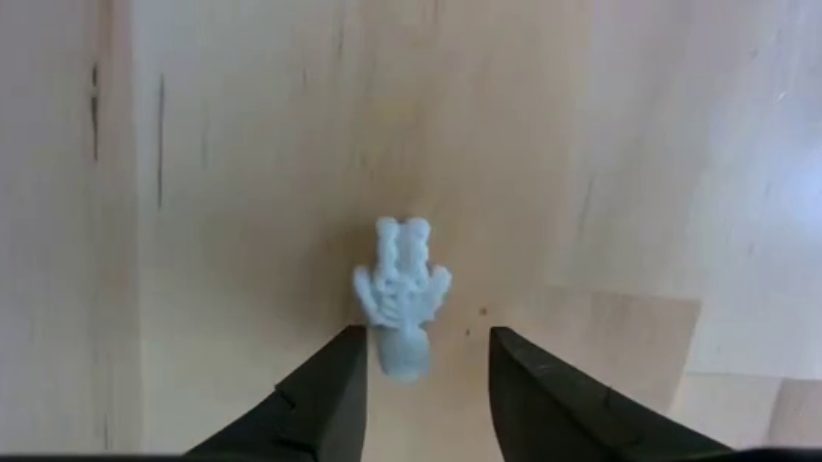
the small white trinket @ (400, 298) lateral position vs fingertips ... 8 millimeters to the left
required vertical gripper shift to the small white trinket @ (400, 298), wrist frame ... 14 millimeters up
